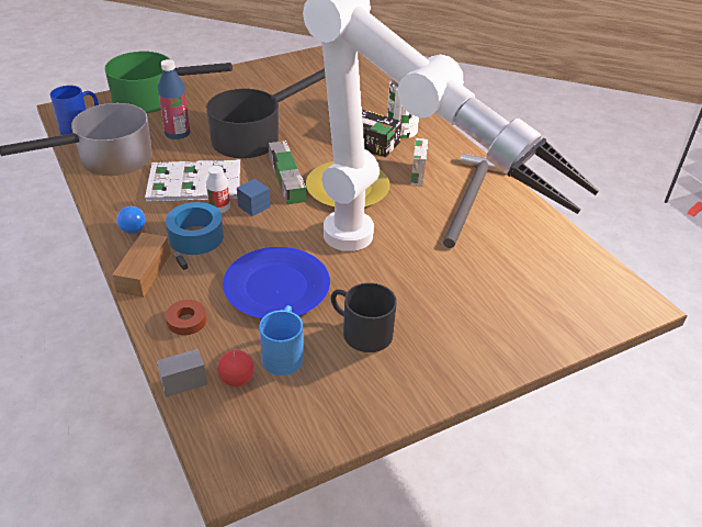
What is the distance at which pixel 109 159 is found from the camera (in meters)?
1.59

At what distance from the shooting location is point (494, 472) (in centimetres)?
200.2

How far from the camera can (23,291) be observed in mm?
2467

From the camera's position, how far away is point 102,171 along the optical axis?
1.61m

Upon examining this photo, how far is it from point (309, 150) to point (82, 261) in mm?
1269

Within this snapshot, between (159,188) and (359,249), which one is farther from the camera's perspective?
(159,188)

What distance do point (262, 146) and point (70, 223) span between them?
1.40 meters

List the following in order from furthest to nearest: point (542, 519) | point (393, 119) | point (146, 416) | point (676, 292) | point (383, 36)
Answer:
point (676, 292) → point (146, 416) → point (542, 519) → point (393, 119) → point (383, 36)

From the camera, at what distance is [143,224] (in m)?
1.45

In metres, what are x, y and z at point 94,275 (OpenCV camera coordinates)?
(-0.922, 0.041, 2.544)

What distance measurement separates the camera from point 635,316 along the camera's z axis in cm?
133.7

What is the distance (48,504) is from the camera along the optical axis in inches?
73.45

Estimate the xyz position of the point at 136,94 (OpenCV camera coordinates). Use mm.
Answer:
(-544, -427, 1798)

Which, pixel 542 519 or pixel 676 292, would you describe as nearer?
pixel 542 519

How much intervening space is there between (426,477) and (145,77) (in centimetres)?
133.7

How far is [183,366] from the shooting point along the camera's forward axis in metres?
1.14

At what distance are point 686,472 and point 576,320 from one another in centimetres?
99.3
